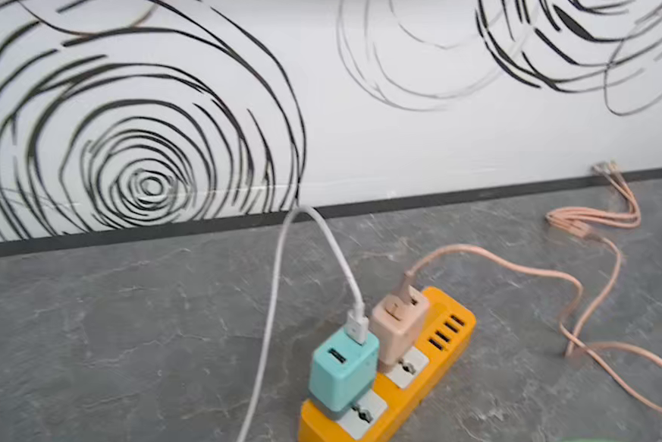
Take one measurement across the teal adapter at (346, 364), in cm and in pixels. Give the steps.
True size ≈ 5.3 cm
Opposite edges: (312, 398), (375, 336)
Apparent size = √((375 - 312)² + (398 - 336)²) = 88 px
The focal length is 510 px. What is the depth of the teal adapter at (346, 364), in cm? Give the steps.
Depth = focal length · true size / apparent size = 510 · 5.3 / 88 = 30.7 cm
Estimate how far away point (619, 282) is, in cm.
49.7
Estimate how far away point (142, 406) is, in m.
0.349
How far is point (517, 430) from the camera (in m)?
0.373
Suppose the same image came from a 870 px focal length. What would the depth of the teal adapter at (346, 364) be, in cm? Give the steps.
Depth = focal length · true size / apparent size = 870 · 5.3 / 88 = 52.4 cm
